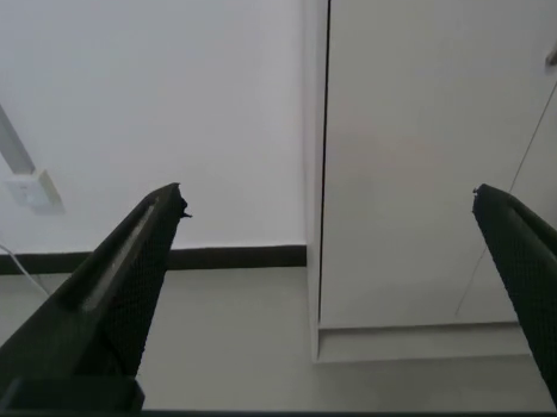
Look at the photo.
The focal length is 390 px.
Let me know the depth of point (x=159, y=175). Point (x=159, y=175) is at a depth of 85.7 cm.
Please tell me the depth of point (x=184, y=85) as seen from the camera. From the viewpoint of this photo, point (x=184, y=85) is 73.5 cm away.
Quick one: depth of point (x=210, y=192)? By my estimate, point (x=210, y=192) is 88.6 cm from the camera.
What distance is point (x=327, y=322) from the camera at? The distance from the camera to point (x=327, y=322) is 71.9 cm.
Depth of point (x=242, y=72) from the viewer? The camera depth at point (x=242, y=72) is 72.0 cm.
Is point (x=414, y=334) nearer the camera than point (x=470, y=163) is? No.
